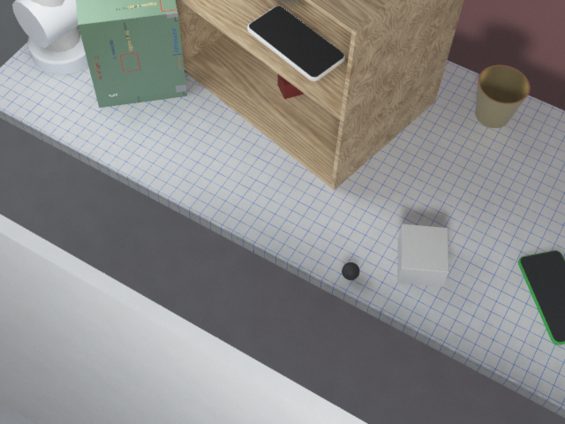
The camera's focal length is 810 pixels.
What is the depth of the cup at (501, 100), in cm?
143.4
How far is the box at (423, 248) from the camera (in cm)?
128.5
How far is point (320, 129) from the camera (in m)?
1.439
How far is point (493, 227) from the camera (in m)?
1.347
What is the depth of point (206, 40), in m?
1.525
